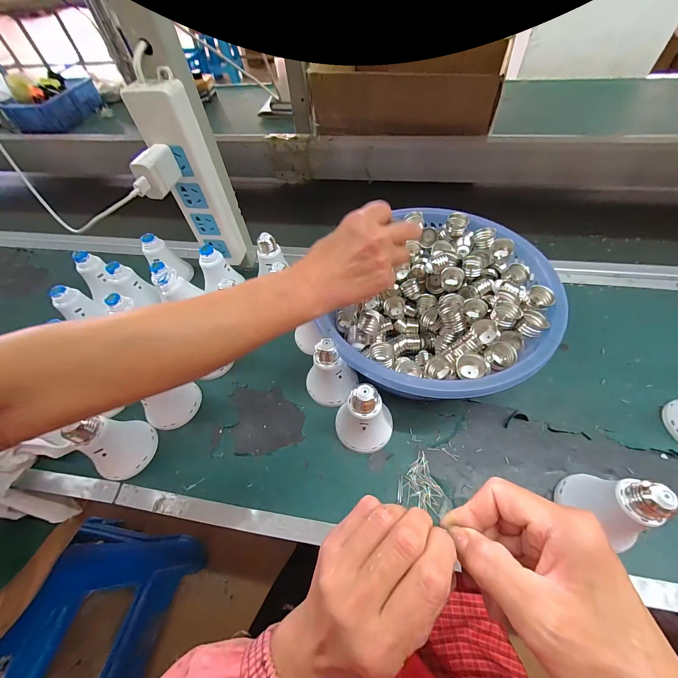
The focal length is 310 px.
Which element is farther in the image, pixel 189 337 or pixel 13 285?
pixel 13 285

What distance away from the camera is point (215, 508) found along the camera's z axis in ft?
1.029

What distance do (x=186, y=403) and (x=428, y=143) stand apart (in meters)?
0.637

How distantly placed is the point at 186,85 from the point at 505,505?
0.484 meters

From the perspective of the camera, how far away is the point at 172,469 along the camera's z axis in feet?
1.124

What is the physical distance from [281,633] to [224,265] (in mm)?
421

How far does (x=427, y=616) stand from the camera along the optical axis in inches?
6.27

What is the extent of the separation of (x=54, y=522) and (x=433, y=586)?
1.624 feet

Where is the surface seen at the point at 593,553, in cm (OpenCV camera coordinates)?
(13.1, 11.0, 15.7)

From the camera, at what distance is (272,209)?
74.7 centimetres

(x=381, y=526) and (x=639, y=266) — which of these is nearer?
(x=381, y=526)

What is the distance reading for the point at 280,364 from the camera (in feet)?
1.340

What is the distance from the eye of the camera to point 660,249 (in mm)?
492

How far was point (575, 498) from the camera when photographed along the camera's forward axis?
295mm

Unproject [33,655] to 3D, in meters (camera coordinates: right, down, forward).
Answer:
(-0.490, 0.506, 0.489)

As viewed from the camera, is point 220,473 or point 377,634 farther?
point 220,473

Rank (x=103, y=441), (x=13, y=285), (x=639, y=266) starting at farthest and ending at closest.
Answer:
(x=13, y=285)
(x=639, y=266)
(x=103, y=441)

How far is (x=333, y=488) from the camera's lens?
0.326 metres

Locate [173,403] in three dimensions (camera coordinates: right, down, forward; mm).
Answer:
(-196, 76, 362)

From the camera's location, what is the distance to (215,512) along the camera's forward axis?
311 millimetres

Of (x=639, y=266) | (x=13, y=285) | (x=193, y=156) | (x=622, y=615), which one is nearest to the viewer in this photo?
(x=622, y=615)

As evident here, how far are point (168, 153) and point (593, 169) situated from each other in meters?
0.769

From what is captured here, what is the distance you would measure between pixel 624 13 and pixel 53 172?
251.5cm
